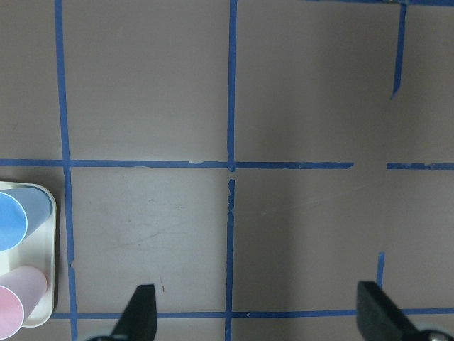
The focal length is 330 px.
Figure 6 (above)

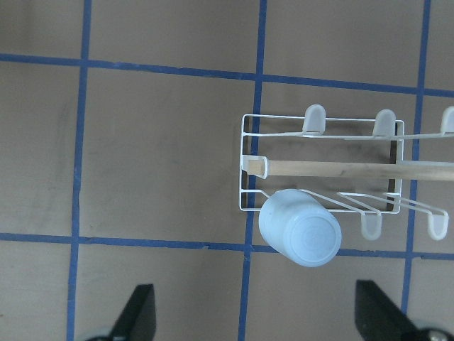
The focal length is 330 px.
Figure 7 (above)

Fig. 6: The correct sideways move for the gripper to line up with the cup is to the left.
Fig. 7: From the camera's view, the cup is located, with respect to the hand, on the right.
